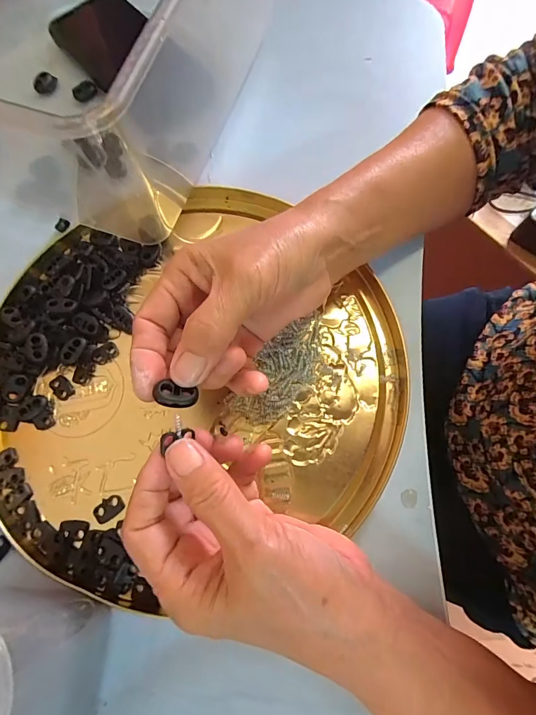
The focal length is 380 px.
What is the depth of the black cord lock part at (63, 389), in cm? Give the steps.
Opposite edges: (54, 377), (69, 398)
Physical size ≈ 1.8 cm
Apparent size = √((69 - 54)² + (398 - 377)²) = 26 px
Distance from the camera = focal length × physical size / apparent size = 380 × 1.8 / 26 = 26.3 cm
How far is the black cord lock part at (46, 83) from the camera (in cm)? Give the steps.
Opposite edges: (33, 83), (58, 83)
Physical size ≈ 2.3 cm
Apparent size = 58 - 33 = 25 px
Distance from the camera = focal length × physical size / apparent size = 380 × 2.3 / 25 = 35.0 cm
